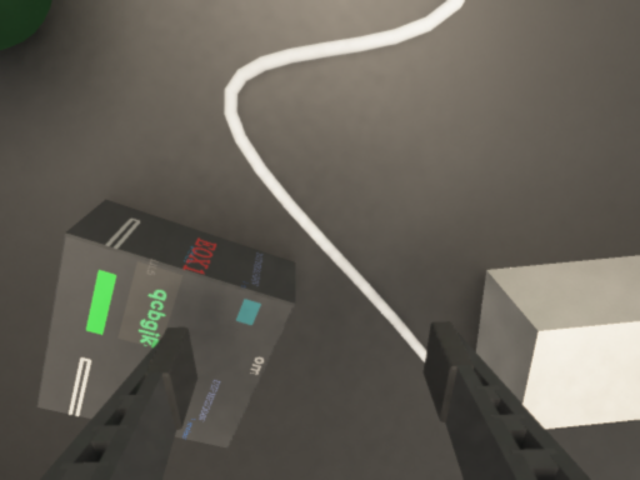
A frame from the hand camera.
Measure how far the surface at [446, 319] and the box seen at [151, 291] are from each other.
Around 14 cm

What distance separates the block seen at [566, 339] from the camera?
Around 15 cm

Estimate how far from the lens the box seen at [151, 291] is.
Around 14 cm

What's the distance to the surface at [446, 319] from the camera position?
Around 20 cm

